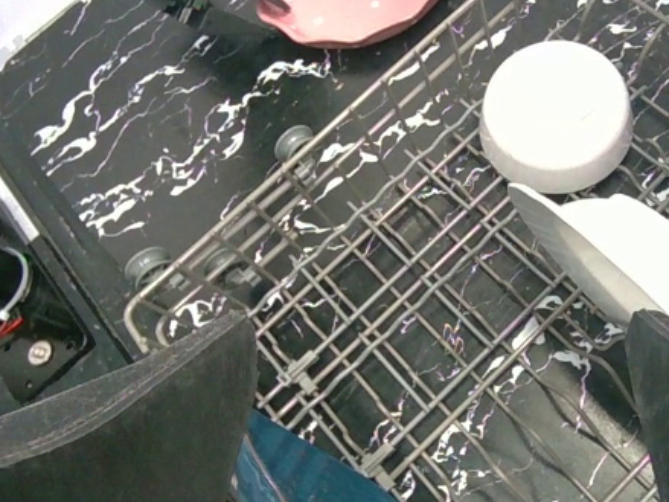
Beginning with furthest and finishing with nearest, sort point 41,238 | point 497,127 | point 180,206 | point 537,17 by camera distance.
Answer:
point 41,238 > point 180,206 > point 537,17 > point 497,127

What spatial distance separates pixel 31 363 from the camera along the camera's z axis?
0.56 m

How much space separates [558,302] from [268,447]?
208 mm

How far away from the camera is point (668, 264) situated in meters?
0.26

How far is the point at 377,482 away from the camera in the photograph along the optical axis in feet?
1.39

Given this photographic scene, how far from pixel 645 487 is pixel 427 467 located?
13.5cm

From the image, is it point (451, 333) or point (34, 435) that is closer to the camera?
point (34, 435)

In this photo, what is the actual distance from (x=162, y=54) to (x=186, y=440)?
59.1cm

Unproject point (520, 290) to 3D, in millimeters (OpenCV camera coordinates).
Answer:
(129, 28, 443)

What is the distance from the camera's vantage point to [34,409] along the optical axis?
0.323 ft

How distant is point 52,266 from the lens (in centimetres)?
59.6

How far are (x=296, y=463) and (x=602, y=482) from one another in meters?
0.18

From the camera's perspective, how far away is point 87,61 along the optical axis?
2.230 ft

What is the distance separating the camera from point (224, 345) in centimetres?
13.4

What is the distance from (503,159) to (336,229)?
0.14 m

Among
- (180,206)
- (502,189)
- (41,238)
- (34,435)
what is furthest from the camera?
(41,238)

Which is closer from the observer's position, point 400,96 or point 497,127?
point 497,127

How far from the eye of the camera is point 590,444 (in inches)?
15.40

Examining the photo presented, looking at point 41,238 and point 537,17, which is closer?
point 537,17

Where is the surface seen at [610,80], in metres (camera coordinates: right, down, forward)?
(0.183, -0.114, 0.414)

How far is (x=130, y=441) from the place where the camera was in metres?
0.10

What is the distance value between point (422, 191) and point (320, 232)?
3.33 inches

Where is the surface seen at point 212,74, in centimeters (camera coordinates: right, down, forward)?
(-10.6, -15.9, 61.9)
